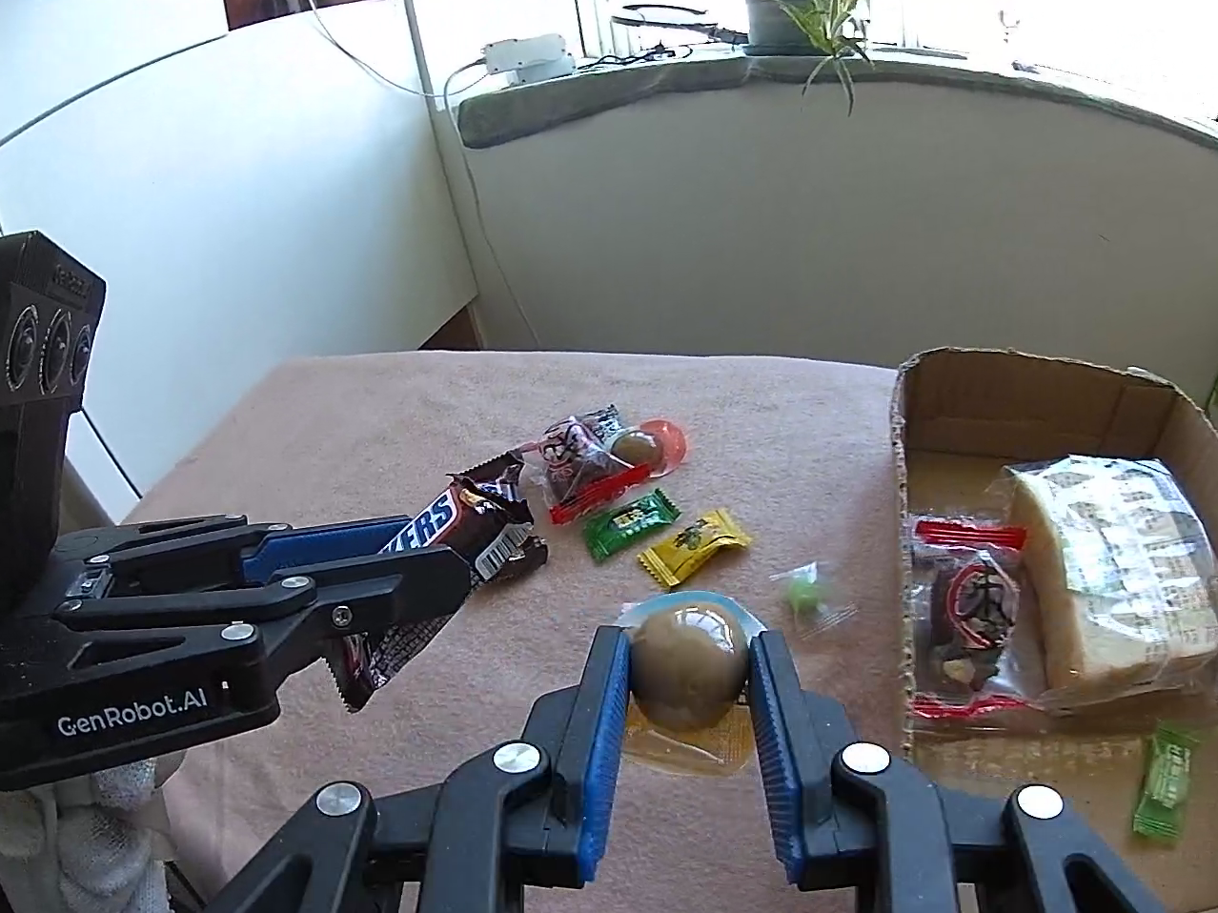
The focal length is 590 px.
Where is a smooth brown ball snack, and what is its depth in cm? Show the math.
Position in the image: (686, 651)
Edge pixels: (689, 602), (689, 729)
Size in the image = 729 − 602 = 127 px
Actual size ≈ 2.6 cm
Depth = focal length × actual size / size in the image = 590 × 2.6 / 127 = 12.1 cm
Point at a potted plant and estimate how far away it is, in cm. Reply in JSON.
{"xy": [802, 10], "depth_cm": 40.6}
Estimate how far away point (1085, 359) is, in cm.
66.2
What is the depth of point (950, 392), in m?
0.272
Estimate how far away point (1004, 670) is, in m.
0.189
